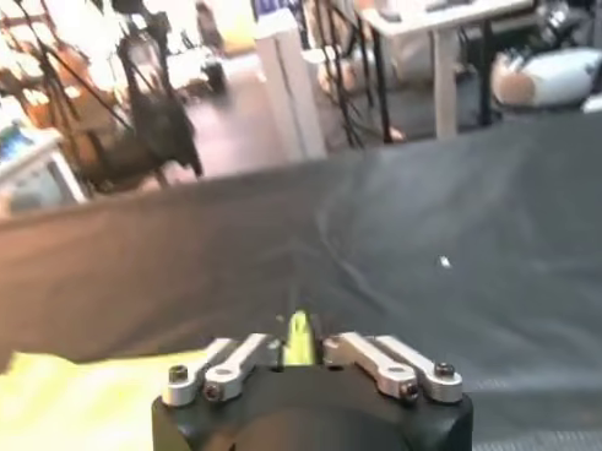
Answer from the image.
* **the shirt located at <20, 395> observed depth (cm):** 26.0
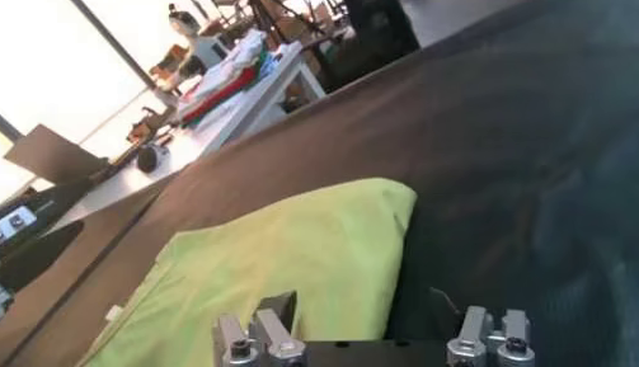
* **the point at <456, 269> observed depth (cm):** 23.3
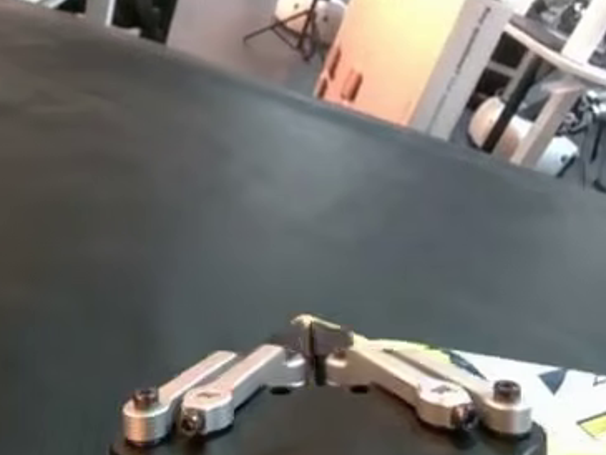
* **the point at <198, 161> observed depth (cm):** 35.1
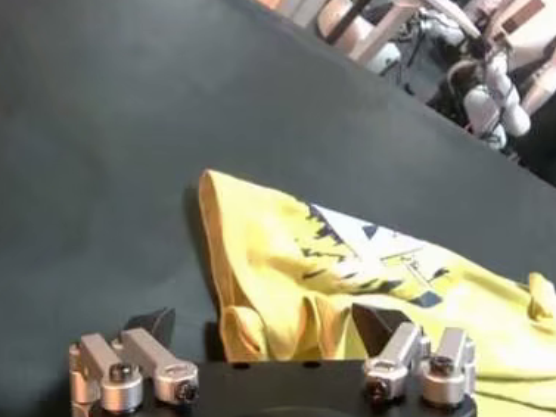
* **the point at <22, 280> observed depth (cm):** 19.6
